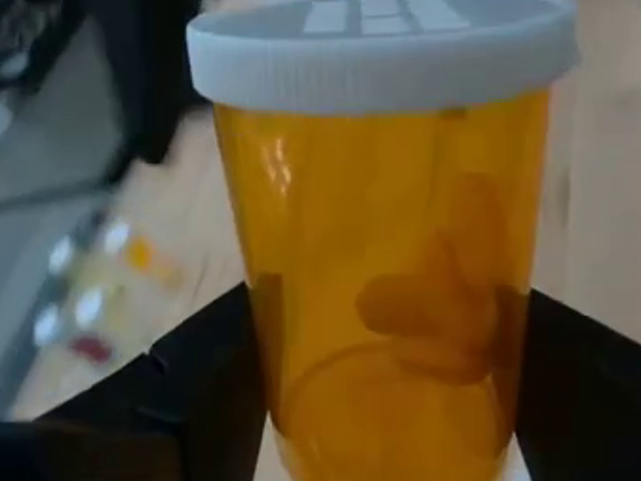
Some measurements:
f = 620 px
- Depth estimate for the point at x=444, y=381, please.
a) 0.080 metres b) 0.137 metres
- a)
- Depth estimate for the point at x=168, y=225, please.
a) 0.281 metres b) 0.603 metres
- b)
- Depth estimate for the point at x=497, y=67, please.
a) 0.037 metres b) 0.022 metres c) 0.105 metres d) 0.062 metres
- d)
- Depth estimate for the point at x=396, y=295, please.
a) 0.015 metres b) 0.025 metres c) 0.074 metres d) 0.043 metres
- c)
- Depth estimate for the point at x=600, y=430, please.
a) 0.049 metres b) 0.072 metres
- b)
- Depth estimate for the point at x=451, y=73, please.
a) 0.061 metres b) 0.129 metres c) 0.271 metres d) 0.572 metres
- a)
